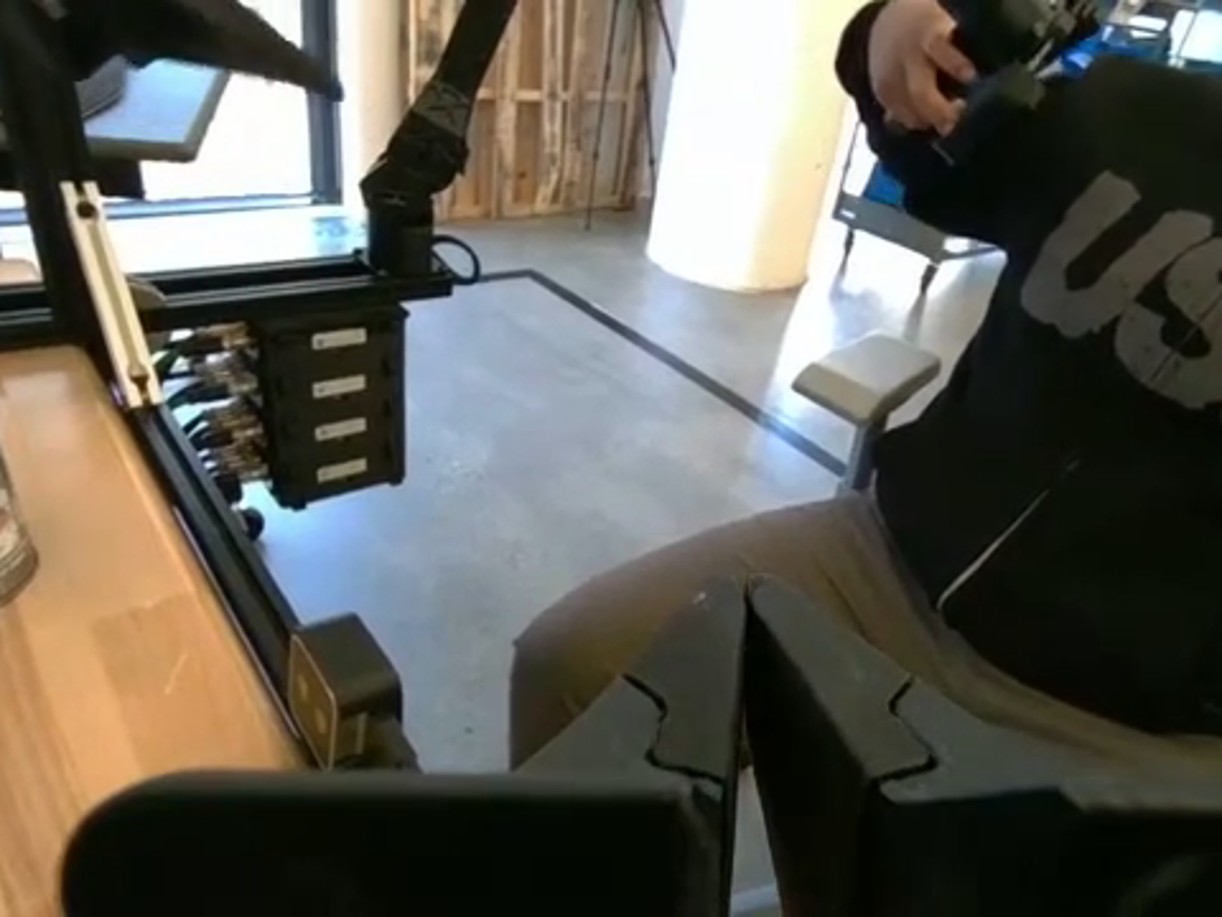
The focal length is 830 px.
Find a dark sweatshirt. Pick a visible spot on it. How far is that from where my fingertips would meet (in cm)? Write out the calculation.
Where the fingertips would meet: pixel (735, 610), depth ≈ 11.0 cm
Dark sweatshirt: pixel (1192, 429), depth ≈ 59.1 cm
Ahead = object depth - fingertip depth = 59.1 - 11.0 = 48.1 cm
Right of the fingertips ≈ 37.5 cm
Down from the fingertips ≈ -4.6 cm
Distance = √(ahead² + right² + down²) = √(48.1² + 37.5² + (-4.6)²) = 61.2 cm
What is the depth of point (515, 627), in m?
1.550
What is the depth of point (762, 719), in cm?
9.0
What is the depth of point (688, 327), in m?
2.975
